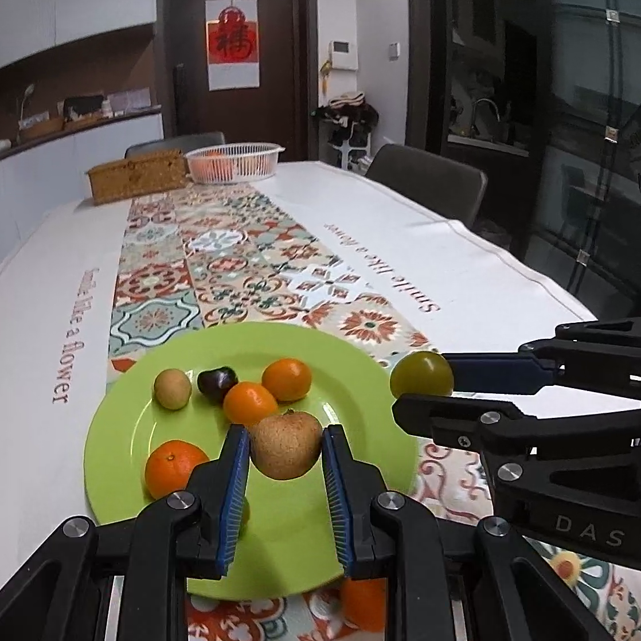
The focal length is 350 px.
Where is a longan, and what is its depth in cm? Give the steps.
Pixel: (173, 390)
Endpoints: (172, 368), (172, 411)
Apparent span = 411 - 368 = 43 px
True span ~ 3.0 cm
Distance = focal length * true span / apparent span = 350 * 3.0 / 43 = 24.4 cm
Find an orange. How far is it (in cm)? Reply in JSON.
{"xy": [364, 604], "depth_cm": 12.5}
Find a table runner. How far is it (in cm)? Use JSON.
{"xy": [232, 265], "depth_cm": 43.8}
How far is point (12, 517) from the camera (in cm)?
17.1
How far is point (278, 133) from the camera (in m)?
2.069
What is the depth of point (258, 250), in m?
0.475
